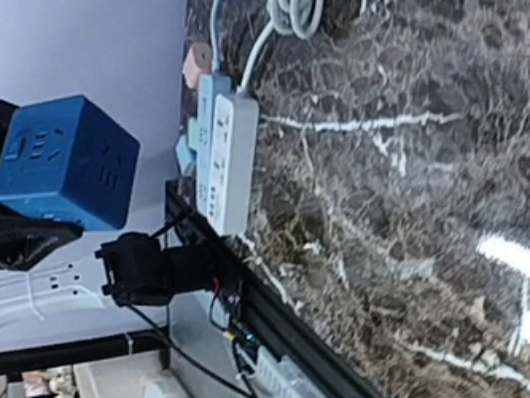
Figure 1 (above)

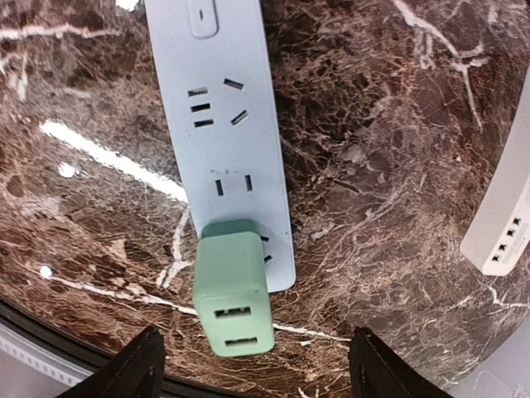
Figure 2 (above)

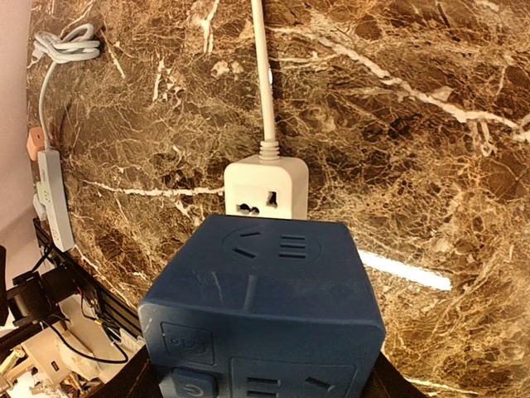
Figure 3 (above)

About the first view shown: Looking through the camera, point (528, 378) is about 11.7 inches away.
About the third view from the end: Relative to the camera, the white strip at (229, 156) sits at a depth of 23.1 inches.
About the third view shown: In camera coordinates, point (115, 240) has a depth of 13.5 inches.
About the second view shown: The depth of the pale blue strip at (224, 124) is 4.3 inches.
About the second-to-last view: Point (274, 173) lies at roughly 4.7 inches from the camera.
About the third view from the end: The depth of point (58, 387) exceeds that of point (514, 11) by 41.2 inches.
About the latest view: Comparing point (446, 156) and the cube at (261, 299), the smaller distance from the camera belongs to the cube at (261, 299).
